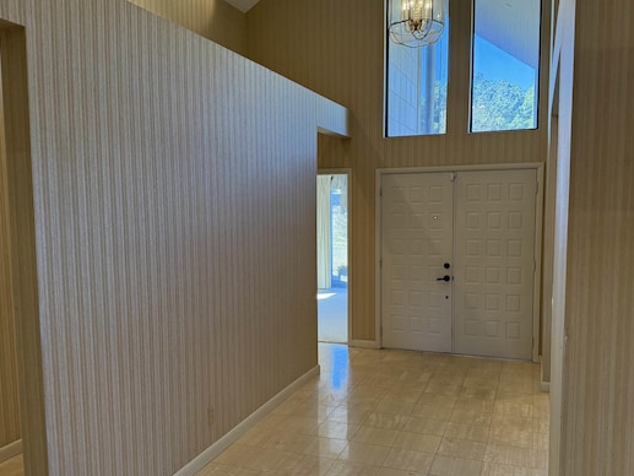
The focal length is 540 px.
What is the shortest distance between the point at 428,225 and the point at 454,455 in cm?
300

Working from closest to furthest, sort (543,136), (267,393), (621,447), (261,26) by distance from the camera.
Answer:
(621,447), (267,393), (543,136), (261,26)

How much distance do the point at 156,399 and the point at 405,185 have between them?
3909 mm

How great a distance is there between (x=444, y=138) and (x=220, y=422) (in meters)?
3.86

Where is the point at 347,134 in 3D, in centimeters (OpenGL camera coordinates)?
(35, 117, -612)

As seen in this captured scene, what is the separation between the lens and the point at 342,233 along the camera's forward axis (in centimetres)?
1153

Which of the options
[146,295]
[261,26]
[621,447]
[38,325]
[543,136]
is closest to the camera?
[621,447]

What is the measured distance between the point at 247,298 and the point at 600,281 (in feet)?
9.44

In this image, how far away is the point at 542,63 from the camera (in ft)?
18.0

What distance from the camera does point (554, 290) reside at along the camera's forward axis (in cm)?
220

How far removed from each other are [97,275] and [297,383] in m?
2.68

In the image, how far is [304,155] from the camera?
4.97m

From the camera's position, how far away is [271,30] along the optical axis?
21.3 ft

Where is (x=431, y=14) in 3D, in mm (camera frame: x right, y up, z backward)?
(895, 1753, -4245)

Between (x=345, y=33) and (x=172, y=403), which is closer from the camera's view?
(x=172, y=403)

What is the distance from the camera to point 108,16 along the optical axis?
2739mm

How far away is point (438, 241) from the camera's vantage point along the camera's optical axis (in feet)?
19.8

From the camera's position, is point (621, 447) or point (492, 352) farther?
point (492, 352)

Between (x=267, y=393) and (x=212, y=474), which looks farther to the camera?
(x=267, y=393)

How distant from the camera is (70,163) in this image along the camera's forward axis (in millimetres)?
2483

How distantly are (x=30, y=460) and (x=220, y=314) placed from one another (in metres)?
1.52

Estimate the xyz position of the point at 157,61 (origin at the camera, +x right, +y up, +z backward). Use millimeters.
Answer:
(-905, 998, -3089)

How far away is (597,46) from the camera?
149cm
